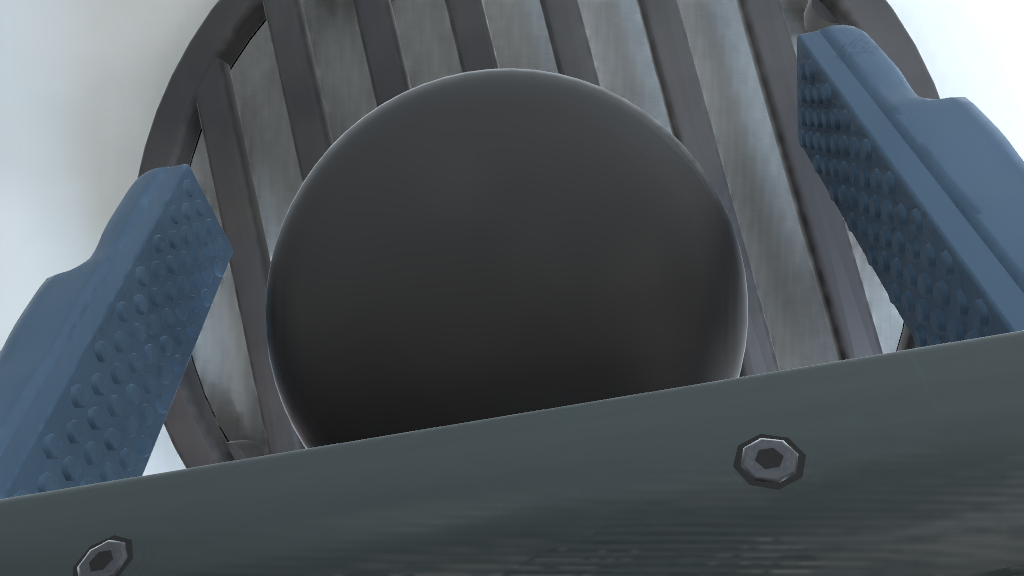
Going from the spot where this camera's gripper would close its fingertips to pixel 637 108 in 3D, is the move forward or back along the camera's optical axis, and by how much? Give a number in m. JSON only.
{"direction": "back", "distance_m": 0.032}

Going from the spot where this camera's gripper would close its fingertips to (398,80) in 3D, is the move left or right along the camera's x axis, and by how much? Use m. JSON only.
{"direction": "left", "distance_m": 0.022}

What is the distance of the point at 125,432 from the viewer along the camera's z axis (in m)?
0.118

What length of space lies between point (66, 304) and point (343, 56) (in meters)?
0.109

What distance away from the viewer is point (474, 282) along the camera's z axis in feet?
0.376

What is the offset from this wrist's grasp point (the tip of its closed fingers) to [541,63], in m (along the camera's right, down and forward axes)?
(0.010, -0.029, 0.052)

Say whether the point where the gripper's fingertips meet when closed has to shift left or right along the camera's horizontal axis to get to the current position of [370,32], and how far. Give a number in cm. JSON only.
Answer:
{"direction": "left", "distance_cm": 2.8}

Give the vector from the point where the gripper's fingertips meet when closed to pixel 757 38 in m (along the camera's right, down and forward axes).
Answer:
(0.055, -0.028, 0.028)

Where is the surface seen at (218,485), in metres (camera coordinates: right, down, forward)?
(-0.024, 0.016, 0.069)

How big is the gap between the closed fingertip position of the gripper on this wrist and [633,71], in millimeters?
64

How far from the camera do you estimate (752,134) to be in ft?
0.638

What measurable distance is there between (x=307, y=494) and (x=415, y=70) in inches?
6.15

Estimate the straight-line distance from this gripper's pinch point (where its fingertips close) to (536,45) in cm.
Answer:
6.3

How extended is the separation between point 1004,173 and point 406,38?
14.4cm

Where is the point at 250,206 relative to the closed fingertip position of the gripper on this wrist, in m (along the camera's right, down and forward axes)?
(-0.055, 0.006, 0.041)

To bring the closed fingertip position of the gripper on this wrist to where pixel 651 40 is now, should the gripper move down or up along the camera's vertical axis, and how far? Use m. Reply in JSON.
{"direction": "up", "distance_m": 0.028}

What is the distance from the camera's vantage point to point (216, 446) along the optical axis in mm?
188

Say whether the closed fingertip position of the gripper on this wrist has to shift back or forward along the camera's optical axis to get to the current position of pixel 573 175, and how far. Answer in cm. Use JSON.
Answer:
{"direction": "back", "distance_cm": 3.7}

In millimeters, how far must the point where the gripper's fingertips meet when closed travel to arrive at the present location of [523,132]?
36

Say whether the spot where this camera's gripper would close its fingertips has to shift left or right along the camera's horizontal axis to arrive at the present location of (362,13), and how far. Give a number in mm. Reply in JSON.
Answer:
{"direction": "left", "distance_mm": 30}
